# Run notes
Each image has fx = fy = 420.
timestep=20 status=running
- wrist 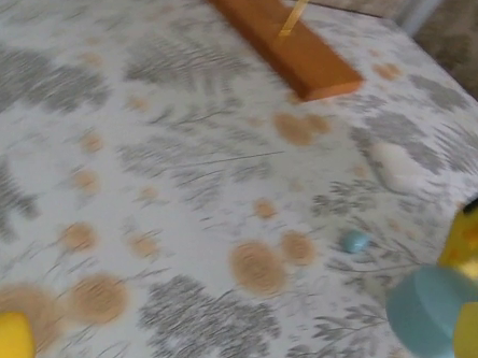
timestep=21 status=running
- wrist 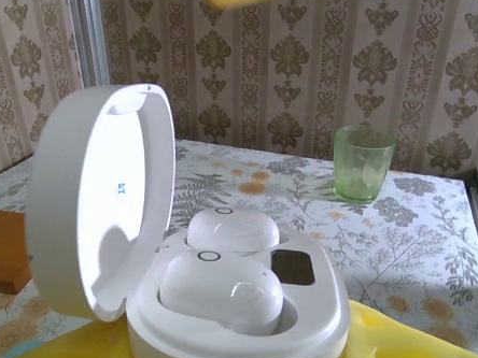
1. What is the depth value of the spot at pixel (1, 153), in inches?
roughly 27.0 in
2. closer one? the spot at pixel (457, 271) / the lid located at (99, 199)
the lid located at (99, 199)
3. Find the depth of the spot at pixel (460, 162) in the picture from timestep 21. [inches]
roughly 27.6 in
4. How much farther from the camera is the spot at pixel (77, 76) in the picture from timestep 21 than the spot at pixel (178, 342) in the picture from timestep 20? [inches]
23.9 in
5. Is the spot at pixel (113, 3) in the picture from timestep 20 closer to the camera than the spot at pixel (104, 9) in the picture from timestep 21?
yes
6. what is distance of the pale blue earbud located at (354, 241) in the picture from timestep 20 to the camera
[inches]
roughly 12.8 in
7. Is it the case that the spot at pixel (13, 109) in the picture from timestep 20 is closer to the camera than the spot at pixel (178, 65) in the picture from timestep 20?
yes
